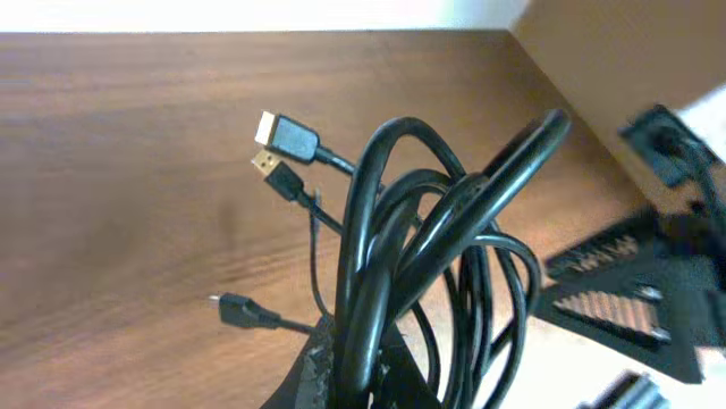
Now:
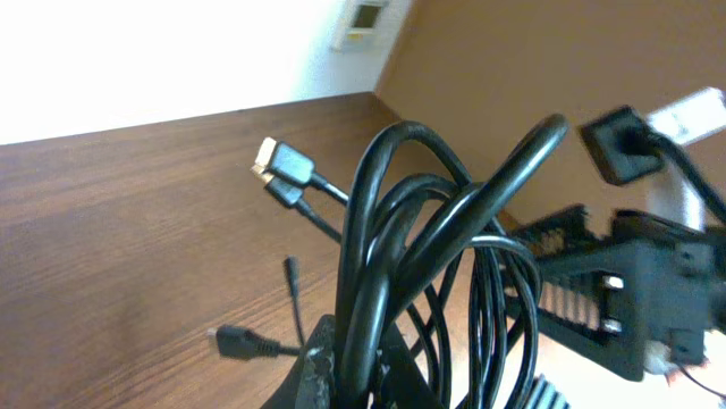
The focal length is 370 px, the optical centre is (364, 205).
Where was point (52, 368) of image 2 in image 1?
[182, 236]
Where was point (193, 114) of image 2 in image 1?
[322, 27]
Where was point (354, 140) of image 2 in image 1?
[479, 81]
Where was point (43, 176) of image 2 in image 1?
[188, 66]
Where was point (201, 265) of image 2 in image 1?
[312, 176]
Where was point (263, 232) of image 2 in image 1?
hidden
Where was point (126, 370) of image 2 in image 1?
[238, 254]
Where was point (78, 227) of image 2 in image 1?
[212, 118]
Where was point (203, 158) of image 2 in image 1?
[326, 73]
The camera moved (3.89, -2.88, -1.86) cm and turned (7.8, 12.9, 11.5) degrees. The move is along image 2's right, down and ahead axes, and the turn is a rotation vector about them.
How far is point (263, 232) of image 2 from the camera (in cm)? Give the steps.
In image 1: hidden, so can't triangulate
Estimated depth ≈ 58.7 cm
